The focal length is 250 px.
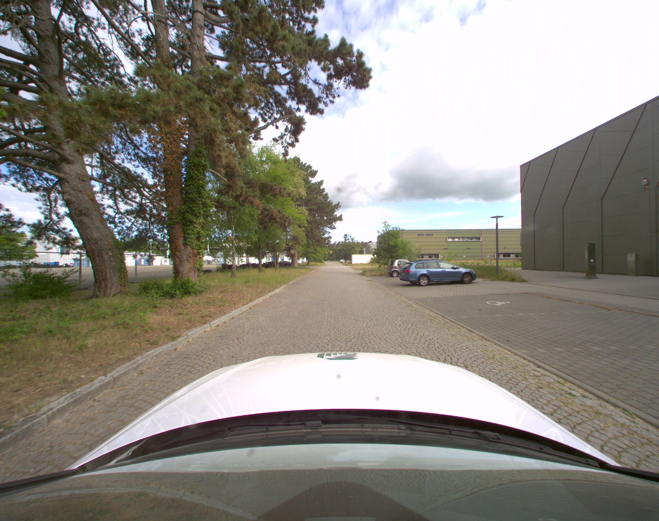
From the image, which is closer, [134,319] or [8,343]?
[8,343]

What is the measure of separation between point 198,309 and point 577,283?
16.8 meters

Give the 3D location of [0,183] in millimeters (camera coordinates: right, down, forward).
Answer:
(-8667, -1950, 6407)

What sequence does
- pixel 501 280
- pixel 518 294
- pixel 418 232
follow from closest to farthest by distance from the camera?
1. pixel 518 294
2. pixel 501 280
3. pixel 418 232

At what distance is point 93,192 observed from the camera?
8003mm

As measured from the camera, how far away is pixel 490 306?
804 cm

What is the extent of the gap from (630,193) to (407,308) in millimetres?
18156

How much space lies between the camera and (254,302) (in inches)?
356

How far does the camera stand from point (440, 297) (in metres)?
10.3

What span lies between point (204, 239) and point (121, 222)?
6975mm

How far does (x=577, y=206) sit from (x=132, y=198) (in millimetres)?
28401

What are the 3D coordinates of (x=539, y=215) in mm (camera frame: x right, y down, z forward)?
(17952, -3789, 21553)

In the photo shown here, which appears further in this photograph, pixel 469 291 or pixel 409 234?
pixel 409 234

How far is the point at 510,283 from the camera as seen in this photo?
13.5m

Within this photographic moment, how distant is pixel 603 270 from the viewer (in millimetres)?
16538

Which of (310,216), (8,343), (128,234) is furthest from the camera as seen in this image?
(310,216)

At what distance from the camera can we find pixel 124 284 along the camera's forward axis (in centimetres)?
827

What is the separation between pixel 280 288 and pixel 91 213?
7.94 m

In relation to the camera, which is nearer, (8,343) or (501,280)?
(8,343)

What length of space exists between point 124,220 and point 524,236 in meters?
30.6

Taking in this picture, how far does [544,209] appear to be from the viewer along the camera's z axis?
21.0 m

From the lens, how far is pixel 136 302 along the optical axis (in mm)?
6755

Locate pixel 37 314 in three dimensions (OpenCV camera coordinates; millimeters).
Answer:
(-6958, 1284, 5782)
